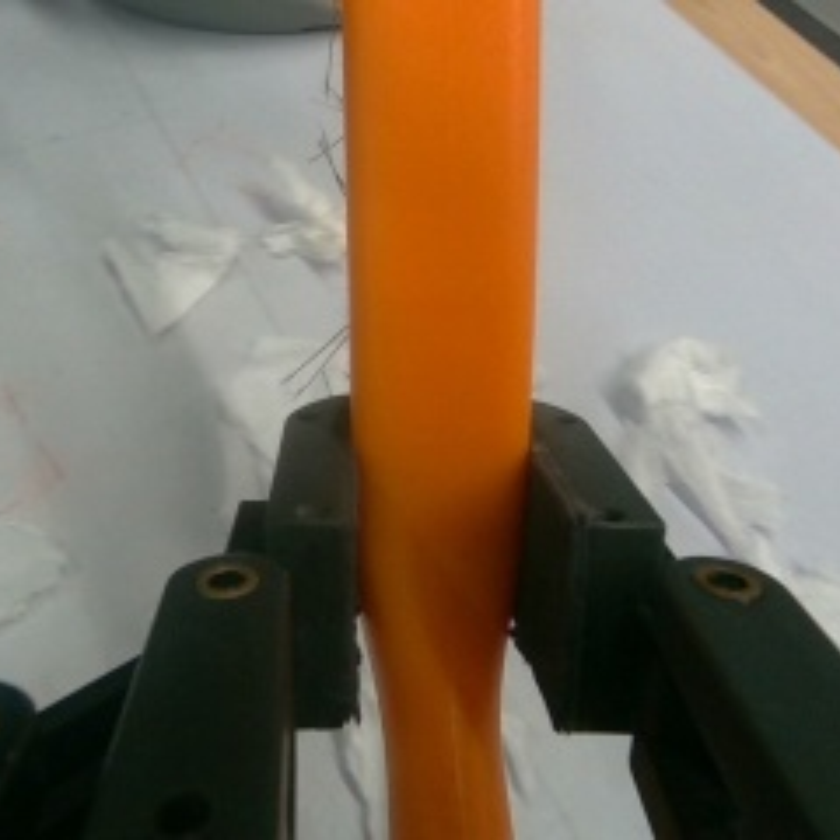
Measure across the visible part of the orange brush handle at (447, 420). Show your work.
True span ≈ 2.0 cm
Opposite edges: (355, 420), (526, 420)
Apparent span = 526 − 355 = 171 px
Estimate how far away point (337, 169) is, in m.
0.322
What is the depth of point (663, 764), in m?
0.071
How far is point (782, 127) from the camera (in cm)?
37.9
